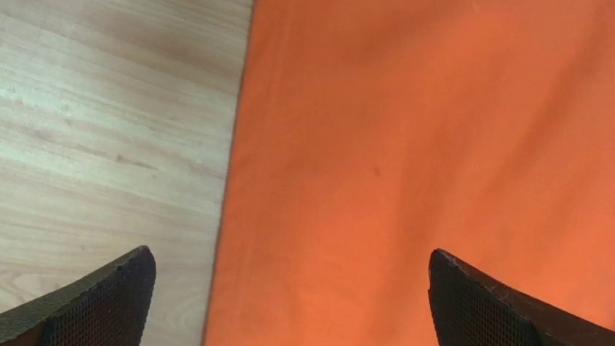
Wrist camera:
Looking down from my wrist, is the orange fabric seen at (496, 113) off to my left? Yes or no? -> No.
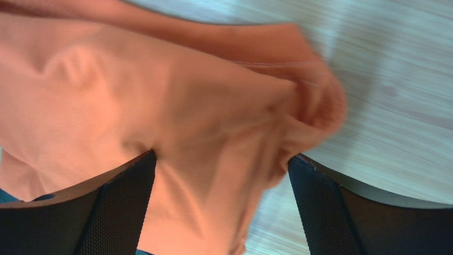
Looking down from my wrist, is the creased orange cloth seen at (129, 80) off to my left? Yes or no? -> Yes.
